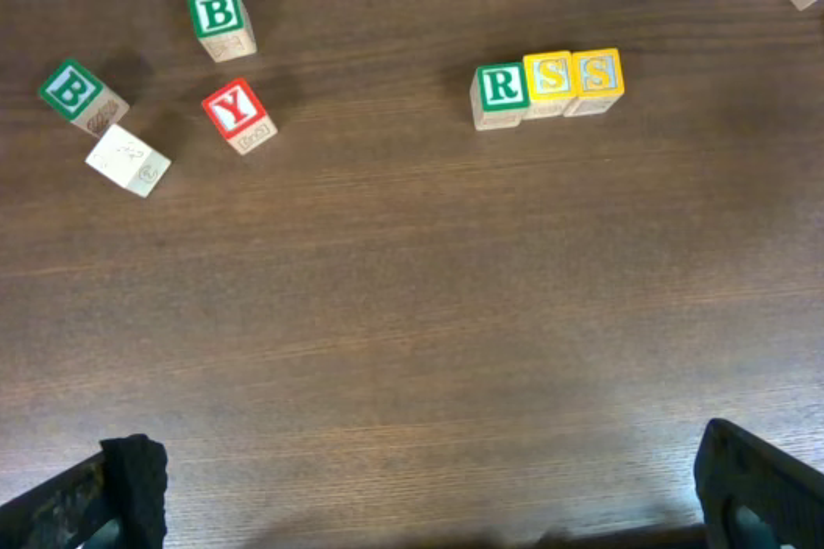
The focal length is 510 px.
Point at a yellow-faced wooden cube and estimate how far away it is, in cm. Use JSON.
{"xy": [548, 67], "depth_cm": 31.5}
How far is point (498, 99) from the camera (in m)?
0.314
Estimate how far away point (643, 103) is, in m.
0.347
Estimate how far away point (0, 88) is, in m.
0.338
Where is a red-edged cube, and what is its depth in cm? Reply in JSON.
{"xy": [236, 111], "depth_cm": 30.8}
